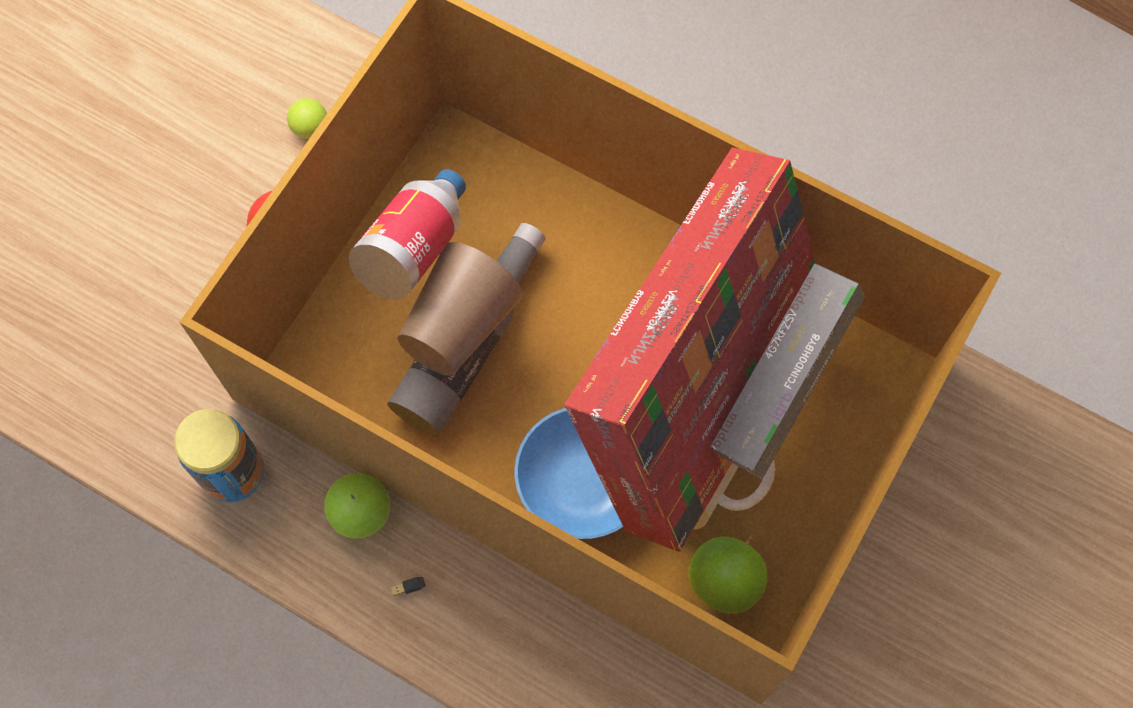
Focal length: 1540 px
Does the point at (x=522, y=484) sit beyond the 0.7 meters mark from the camera?
Answer: yes
Give an estimate of the distance between the bottle at (x=408, y=235) and the cup at (x=458, y=308). Tell me briefly.
Answer: Roughly 0.08 meters.
For the log: distance between the box at (x=789, y=371) and the point at (x=498, y=3)? Tell me briefly.
Answer: Approximately 1.37 meters.
Can you tell how far the cup at (x=458, y=308) is from the camera? Answer in a sentence.
Answer: That's 1.42 meters.
Calculate the distance from the point at (x=422, y=106) to the jar at (x=219, y=455). Tell me briefly.
Answer: ~0.44 meters
